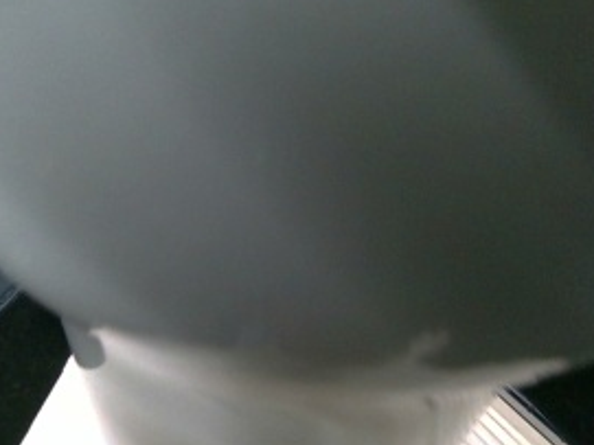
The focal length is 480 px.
Is the surface at (55, 430) more distant from the camera than 29 cm?

No

Which sits further from the lens, the surface at (40, 432) or the surface at (522, 419)?

The surface at (522, 419)

What's the range from the camera to the surface at (82, 393), in centimeters?

17.9 cm

Roughly how far is the surface at (522, 419) from the surface at (82, 393) in the actual scene, in centimeters?

17.5 cm

